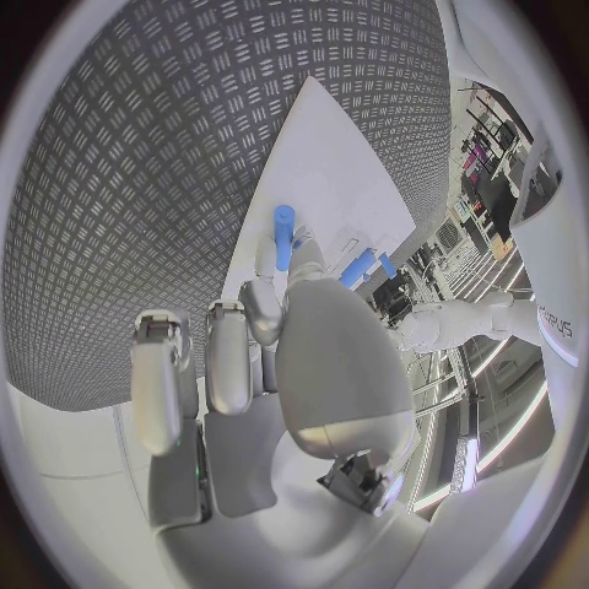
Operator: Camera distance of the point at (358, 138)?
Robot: 9.1 centimeters from the camera.
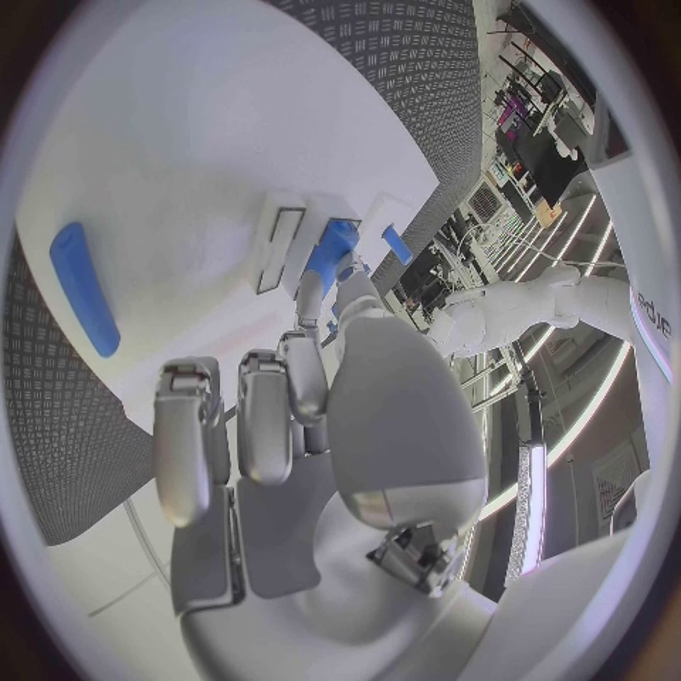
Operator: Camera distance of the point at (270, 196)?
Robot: 8.9 centimeters from the camera.
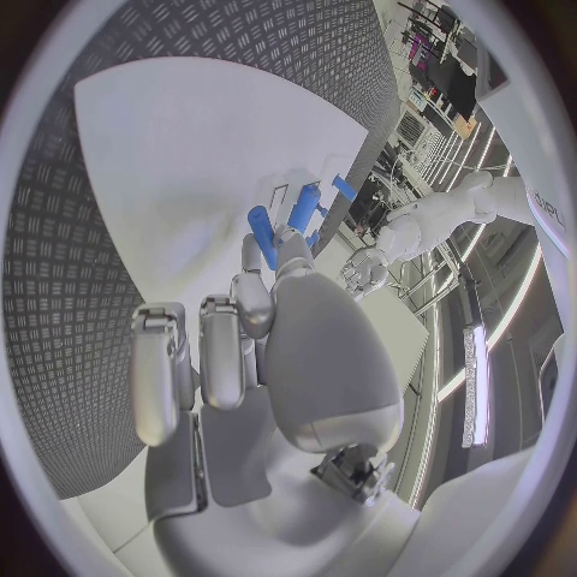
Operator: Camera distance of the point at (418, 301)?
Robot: 200.3 centimeters from the camera.
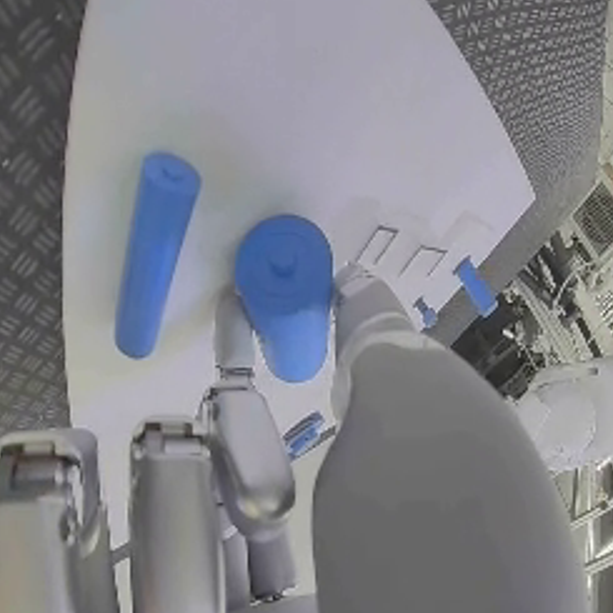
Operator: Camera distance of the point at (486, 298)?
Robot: 26.2 centimeters from the camera.
